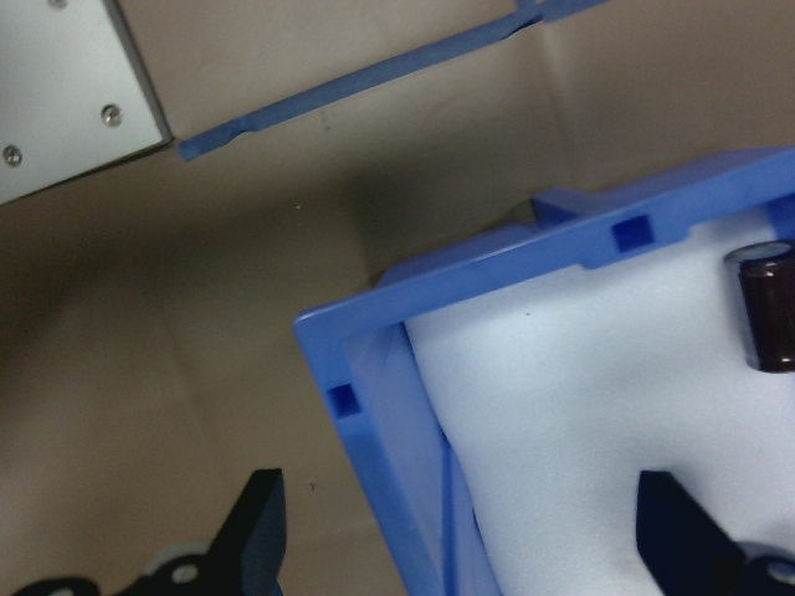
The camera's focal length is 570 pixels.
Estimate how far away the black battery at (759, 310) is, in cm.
24.9
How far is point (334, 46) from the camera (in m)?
0.281
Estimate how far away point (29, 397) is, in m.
0.334
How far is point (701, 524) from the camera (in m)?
0.113
